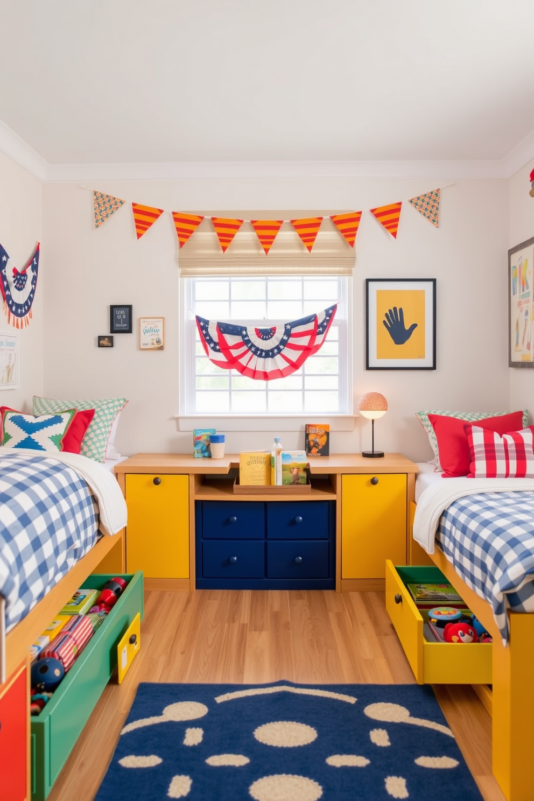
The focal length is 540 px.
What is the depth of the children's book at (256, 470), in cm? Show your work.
Edge pixels: (254, 451), (254, 485)
True span ~ 19.4 cm
Apparent span = 485 - 451 = 34 px
Depth = focal length * true span / apparent span = 540 * 19.4 / 34 = 308.1 cm
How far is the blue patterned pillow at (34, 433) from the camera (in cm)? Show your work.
Edge pixels: (2, 424), (70, 424)
True span ~ 33.7 cm
Apparent span = 70 - 2 = 68 px
Depth = focal length * true span / apparent span = 540 * 33.7 / 68 = 267.6 cm
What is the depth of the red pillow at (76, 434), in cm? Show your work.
Edge pixels: (84, 410), (68, 452)
True span ~ 24.4 cm
Apparent span = sqrt((84 - 68)**2 + (452 - 410)**2) = 45 px
Depth = focal length * true span / apparent span = 540 * 24.4 / 45 = 292.8 cm
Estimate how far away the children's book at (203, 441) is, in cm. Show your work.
Edge pixels: (204, 429), (204, 457)
True span ~ 17.3 cm
Apparent span = 457 - 429 = 28 px
Depth = focal length * true span / apparent span = 540 * 17.3 / 28 = 333.6 cm
